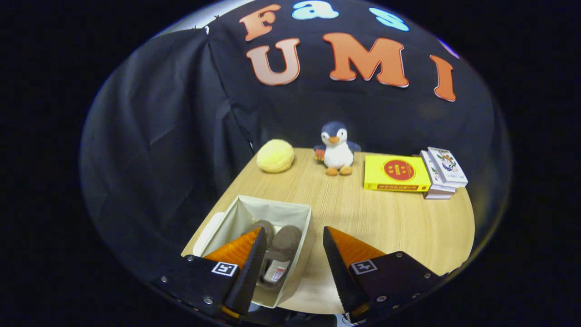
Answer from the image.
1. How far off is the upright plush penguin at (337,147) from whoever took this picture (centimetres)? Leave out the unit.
53.7
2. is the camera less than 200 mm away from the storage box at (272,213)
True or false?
false
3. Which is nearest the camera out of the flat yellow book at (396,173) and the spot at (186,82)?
flat yellow book at (396,173)
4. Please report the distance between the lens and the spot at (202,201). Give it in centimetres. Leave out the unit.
81.0
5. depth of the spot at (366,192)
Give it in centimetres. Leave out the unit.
48.3
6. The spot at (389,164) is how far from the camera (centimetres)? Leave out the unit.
50.3
